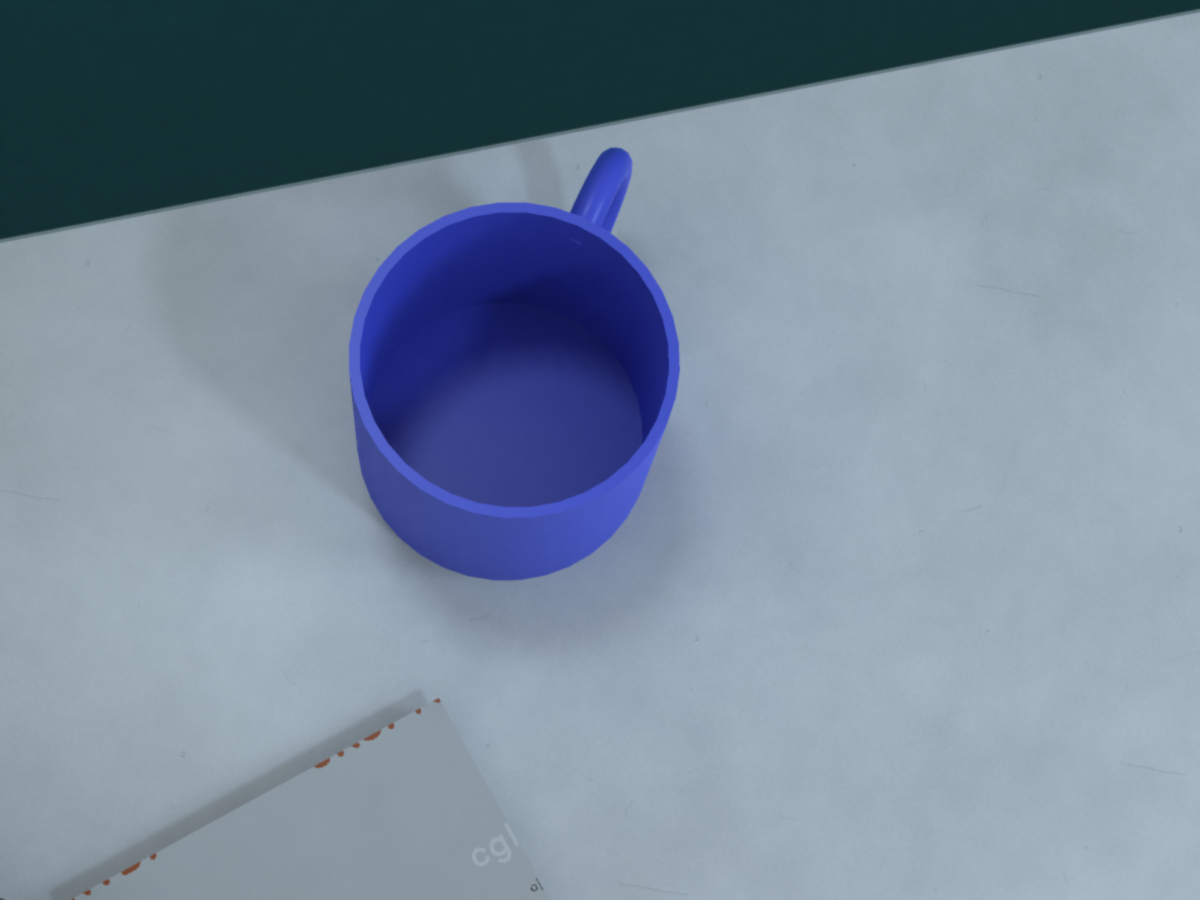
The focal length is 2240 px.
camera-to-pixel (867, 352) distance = 28.1 inches
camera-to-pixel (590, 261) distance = 25.6 inches
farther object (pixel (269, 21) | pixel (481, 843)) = pixel (269, 21)
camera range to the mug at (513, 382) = 27.5 inches
